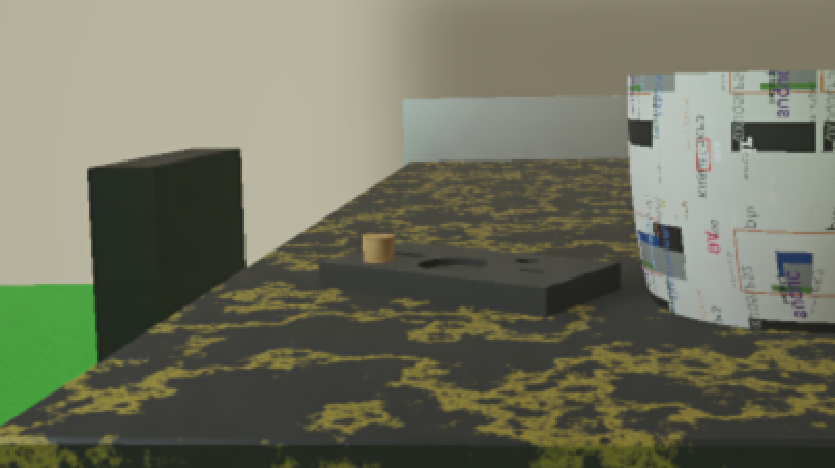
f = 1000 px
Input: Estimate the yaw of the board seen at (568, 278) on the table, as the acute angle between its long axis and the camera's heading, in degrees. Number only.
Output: 52
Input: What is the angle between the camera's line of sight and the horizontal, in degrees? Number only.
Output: 8
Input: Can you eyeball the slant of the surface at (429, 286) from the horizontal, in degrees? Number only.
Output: 89
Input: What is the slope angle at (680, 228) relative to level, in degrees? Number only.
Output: 82
